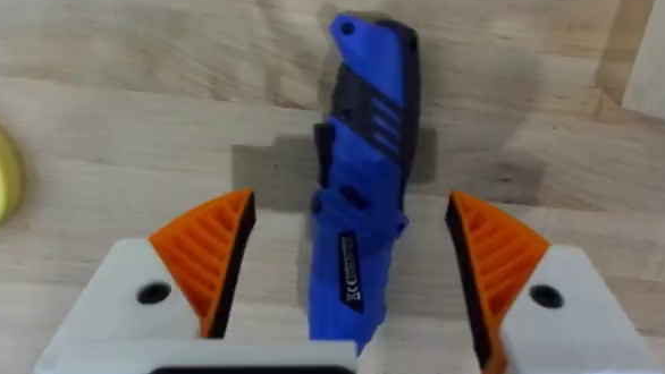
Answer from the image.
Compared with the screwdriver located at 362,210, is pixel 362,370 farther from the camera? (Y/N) Y
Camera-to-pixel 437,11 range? about 0.229 meters
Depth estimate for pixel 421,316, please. about 0.298 meters
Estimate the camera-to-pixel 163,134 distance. about 0.252 meters
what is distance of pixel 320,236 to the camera about 0.237 meters
